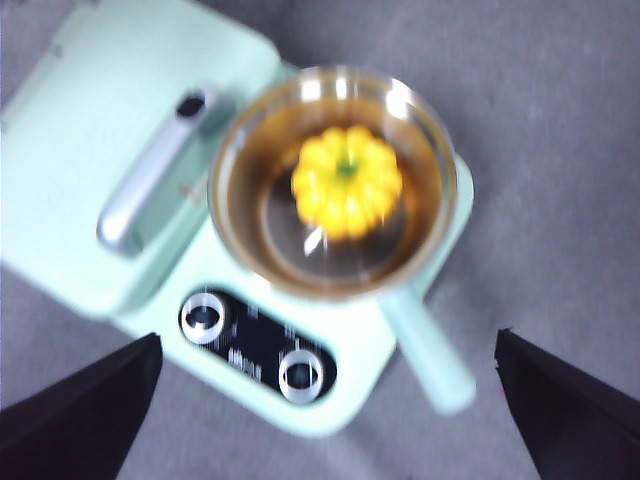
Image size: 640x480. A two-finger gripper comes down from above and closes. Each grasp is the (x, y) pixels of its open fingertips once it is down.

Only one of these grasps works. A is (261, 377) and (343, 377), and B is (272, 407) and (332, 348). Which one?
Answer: A

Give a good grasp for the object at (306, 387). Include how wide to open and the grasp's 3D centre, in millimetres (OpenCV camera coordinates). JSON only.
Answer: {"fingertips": [[266, 379], [340, 361]], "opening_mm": 57, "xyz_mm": [-18, 99, 338]}

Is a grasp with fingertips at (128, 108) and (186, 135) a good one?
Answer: No

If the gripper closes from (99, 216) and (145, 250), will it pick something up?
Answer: No

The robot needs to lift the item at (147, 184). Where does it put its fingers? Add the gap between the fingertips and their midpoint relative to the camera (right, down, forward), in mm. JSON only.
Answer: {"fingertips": [[138, 145], [186, 210]], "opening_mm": 62, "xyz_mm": [-117, -43, 319]}

